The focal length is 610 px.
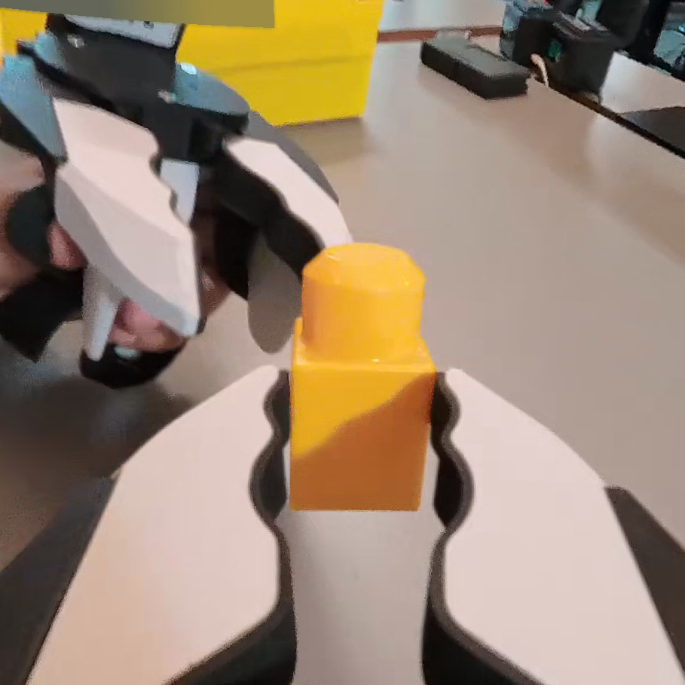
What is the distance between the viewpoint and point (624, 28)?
2.169 ft

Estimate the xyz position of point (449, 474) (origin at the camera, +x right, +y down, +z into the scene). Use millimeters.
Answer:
(18, 23, 98)

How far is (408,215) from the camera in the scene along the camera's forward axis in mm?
439

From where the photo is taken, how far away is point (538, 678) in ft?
0.203

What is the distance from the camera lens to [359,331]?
12.7 cm

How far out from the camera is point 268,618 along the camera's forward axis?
0.229 ft

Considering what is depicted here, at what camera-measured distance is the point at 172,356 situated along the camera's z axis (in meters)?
0.263

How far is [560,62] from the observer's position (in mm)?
687

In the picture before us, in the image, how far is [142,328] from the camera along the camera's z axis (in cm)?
22.6

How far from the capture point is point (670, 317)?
14.10 inches
